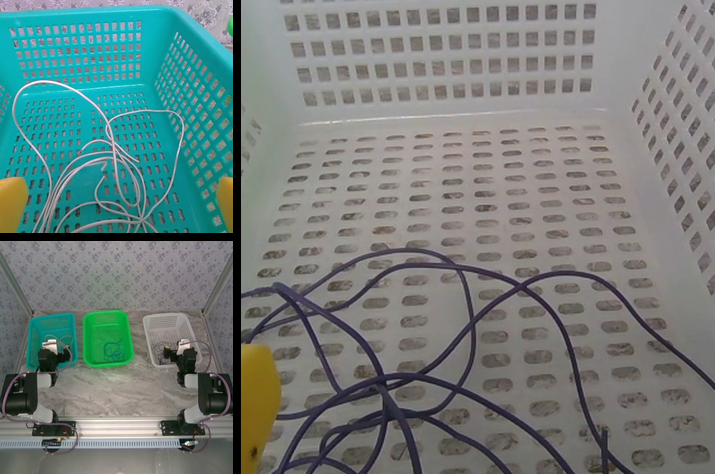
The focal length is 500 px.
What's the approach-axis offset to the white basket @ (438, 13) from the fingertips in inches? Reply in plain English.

Approx. 8.0 in.

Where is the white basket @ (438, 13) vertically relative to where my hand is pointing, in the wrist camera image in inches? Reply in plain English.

Target offset 1.6 in up.

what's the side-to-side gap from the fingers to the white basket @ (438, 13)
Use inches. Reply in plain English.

It comes to 1.6 in left.

